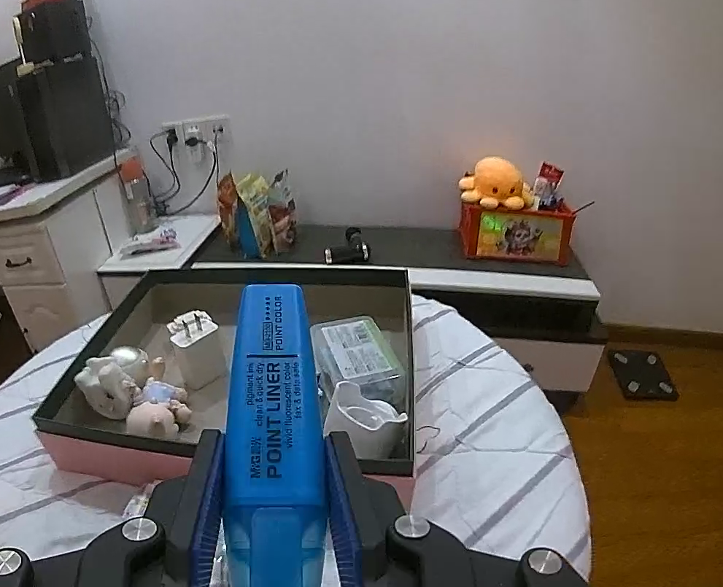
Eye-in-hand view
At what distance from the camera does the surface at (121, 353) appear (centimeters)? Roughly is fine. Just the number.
34
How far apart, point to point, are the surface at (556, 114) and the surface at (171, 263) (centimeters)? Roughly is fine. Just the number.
126
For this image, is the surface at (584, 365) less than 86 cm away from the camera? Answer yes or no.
no
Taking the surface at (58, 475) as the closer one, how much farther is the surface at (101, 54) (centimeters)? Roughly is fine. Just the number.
93
